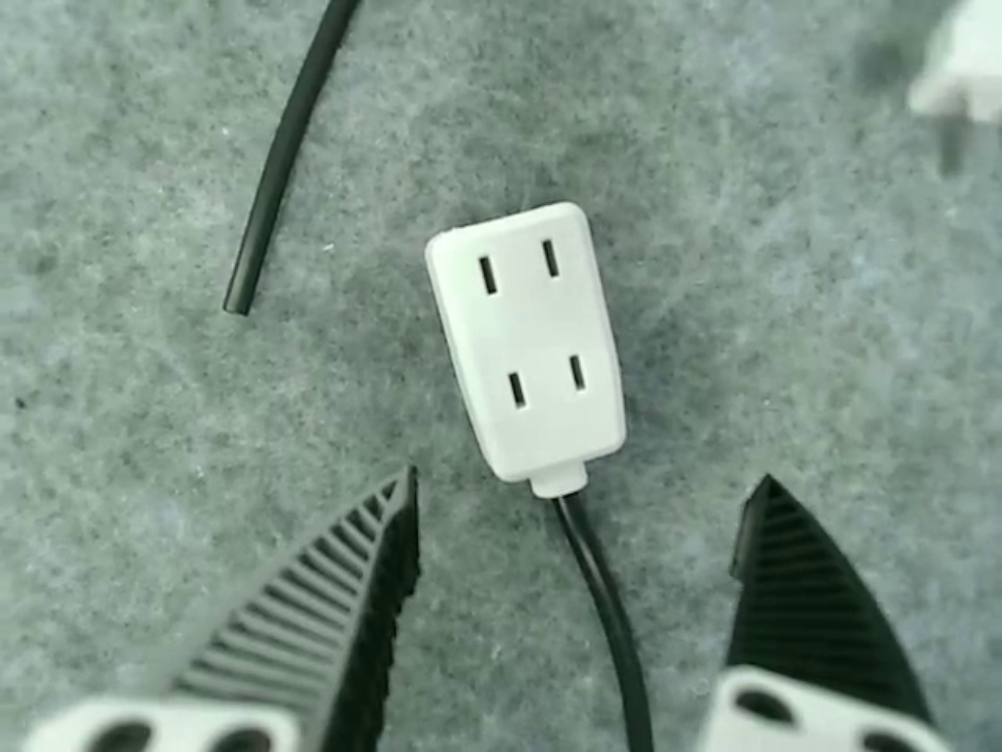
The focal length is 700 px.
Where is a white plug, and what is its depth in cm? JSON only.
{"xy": [517, 282], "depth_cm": 12.8}
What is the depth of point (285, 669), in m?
0.080
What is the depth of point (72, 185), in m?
0.141
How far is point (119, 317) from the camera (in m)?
0.141
